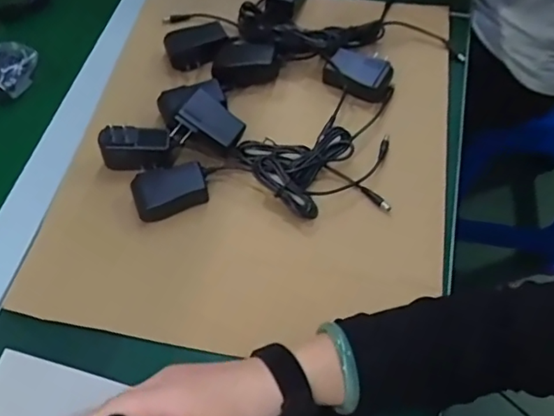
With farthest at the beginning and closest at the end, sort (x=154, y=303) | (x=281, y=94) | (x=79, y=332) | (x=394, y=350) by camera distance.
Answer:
(x=281, y=94) > (x=154, y=303) > (x=79, y=332) > (x=394, y=350)

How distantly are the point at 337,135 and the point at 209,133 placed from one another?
13.0 cm

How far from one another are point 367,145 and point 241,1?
0.26 m

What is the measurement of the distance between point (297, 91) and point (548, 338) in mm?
373

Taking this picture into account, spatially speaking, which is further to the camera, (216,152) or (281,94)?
(281,94)

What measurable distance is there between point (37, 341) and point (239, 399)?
21.9 cm

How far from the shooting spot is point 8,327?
496 millimetres

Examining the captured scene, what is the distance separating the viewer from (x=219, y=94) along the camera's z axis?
60.2 cm

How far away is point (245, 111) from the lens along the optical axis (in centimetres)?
64.6

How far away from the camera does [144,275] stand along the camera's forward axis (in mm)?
540

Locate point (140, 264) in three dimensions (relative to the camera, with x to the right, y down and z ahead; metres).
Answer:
(-0.132, 0.055, 0.538)

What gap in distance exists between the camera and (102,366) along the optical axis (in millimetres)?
479

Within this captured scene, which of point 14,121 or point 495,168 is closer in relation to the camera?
point 14,121

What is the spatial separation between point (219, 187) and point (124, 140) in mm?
106

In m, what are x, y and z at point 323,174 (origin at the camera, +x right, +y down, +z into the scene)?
(0.048, -0.035, 0.585)

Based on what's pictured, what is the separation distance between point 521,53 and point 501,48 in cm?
3.1

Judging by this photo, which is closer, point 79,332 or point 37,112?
point 79,332

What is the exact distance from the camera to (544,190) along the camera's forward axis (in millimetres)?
1407

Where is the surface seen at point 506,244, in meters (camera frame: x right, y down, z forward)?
(0.497, 0.079, 1.244)

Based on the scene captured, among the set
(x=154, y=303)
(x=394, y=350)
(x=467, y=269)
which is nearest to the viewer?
(x=394, y=350)

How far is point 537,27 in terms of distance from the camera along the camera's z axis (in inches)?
32.89

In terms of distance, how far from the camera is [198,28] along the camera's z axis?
0.69m

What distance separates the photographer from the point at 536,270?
4.242 ft
